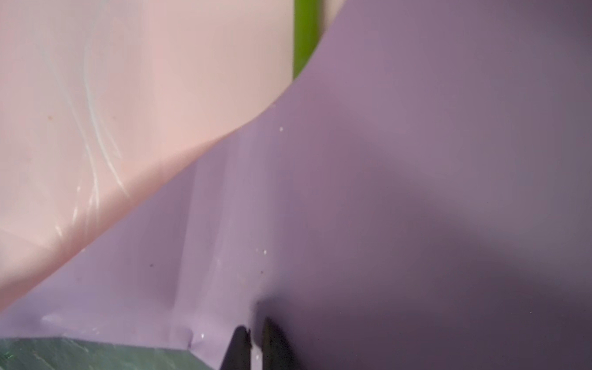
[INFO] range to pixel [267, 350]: 81 mm
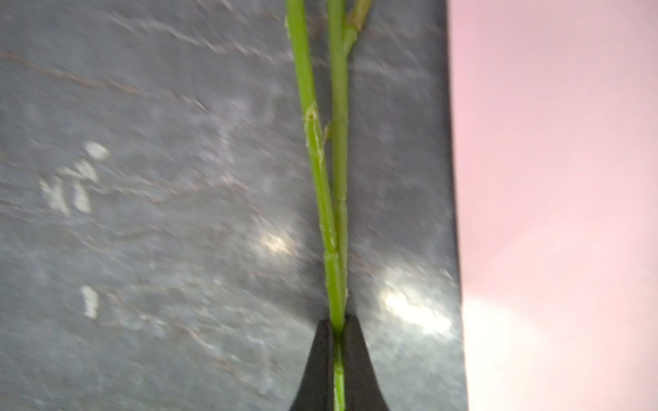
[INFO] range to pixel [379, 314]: 93 mm
